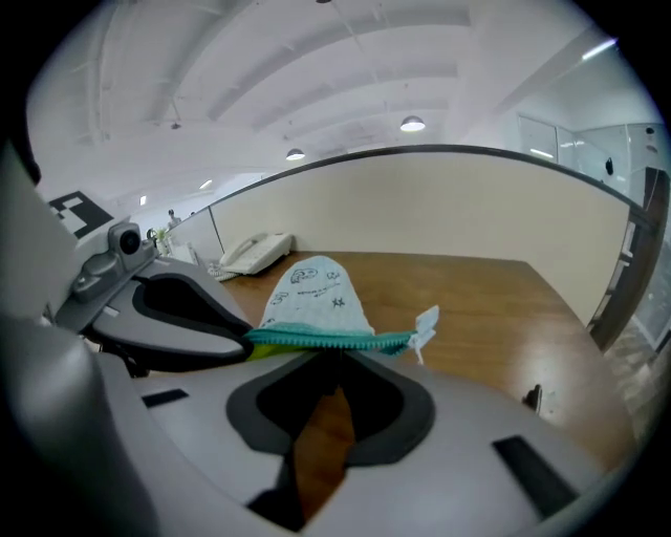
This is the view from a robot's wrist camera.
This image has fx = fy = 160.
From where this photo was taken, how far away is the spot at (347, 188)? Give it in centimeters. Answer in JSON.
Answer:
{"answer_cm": 39.0}
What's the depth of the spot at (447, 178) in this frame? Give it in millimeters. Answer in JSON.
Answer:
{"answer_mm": 290}
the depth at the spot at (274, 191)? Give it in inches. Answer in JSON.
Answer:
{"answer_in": 18.8}
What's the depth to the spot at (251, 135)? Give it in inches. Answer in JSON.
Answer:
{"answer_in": 134.5}
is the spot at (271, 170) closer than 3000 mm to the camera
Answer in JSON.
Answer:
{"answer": false}
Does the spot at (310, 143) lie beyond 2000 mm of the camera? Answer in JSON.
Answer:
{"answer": true}
